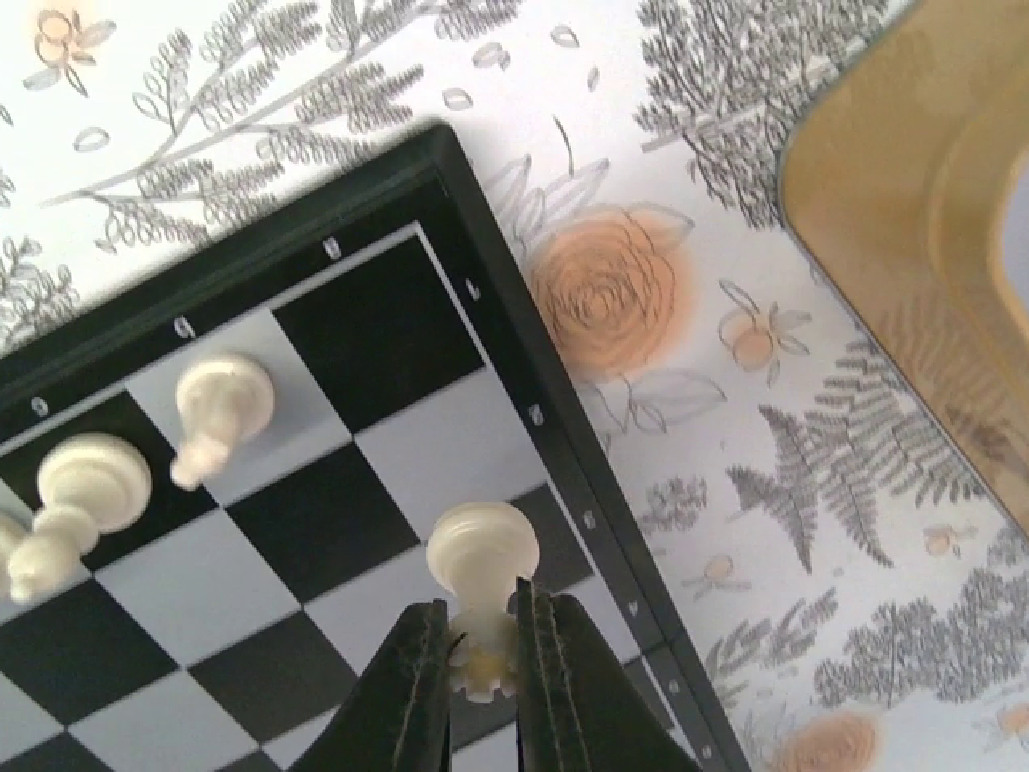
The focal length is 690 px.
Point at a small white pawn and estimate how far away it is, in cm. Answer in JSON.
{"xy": [92, 470], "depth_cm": 12.8}
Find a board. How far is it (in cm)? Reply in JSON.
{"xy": [177, 666], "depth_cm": 15.9}
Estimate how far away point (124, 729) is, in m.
0.163
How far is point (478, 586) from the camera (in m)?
0.109
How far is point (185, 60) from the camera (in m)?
0.127
